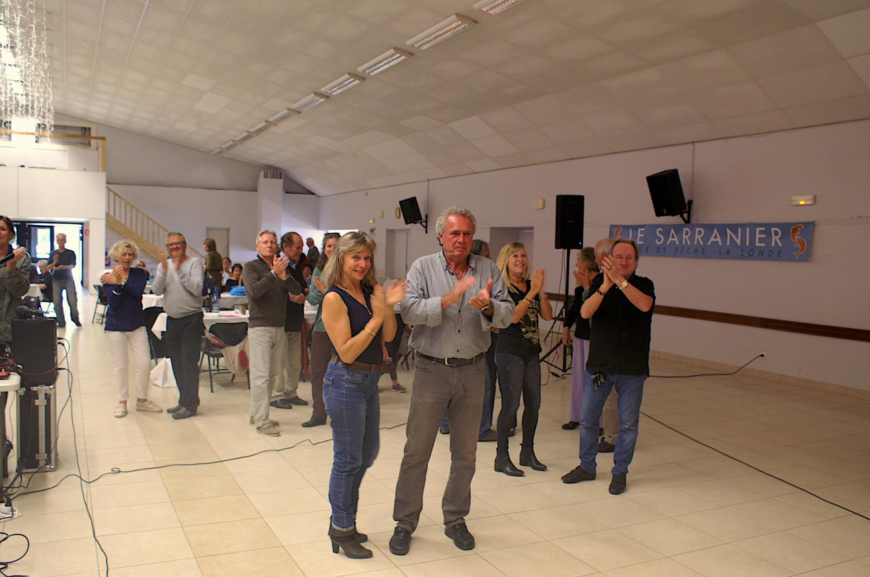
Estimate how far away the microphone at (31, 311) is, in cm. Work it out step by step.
Edges: (15, 312), (43, 312)
True size across the view ~ 18.4 cm
Apparent size = 43 - 15 = 28 px
Focal length ~ 630 px
Depth = focal length * true size / apparent size = 630 * 18.4 / 28 = 414.0 cm
